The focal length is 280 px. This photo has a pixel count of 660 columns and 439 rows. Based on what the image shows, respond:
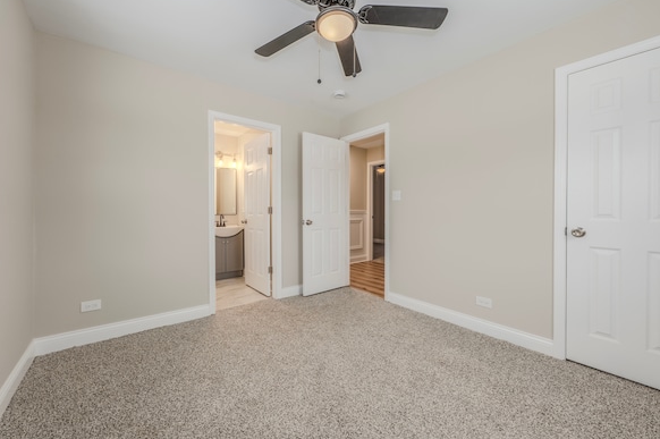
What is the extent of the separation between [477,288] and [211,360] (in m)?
2.34

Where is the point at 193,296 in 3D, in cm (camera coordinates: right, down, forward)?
(-140, 78, 284)

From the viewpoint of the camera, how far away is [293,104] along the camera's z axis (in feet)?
11.7

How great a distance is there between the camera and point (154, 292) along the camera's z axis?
2.61 metres

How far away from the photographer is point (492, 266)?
257cm

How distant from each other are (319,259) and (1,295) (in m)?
2.79

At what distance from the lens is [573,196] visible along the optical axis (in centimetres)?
214

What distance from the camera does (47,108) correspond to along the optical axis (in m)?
2.08

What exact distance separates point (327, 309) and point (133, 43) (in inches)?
121

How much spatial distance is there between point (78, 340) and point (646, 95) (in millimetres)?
4412

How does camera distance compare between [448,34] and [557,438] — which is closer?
[557,438]

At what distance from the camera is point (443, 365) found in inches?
81.6

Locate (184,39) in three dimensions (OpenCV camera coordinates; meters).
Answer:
(-1.18, -1.45, 2.17)

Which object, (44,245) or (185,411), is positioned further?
(44,245)

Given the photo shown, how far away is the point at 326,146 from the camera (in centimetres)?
374

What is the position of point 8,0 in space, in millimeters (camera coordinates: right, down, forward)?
(-1902, -1293, 1535)

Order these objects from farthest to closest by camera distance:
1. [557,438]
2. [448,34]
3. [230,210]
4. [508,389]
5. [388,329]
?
[230,210] → [388,329] → [448,34] → [508,389] → [557,438]

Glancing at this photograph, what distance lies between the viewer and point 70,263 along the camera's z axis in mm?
2198

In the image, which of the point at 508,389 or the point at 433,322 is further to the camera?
the point at 433,322

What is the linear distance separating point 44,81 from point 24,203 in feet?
3.27

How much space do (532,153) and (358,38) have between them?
5.46 feet

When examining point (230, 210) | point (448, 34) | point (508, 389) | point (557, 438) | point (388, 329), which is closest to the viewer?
point (557, 438)

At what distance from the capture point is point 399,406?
1.64 meters
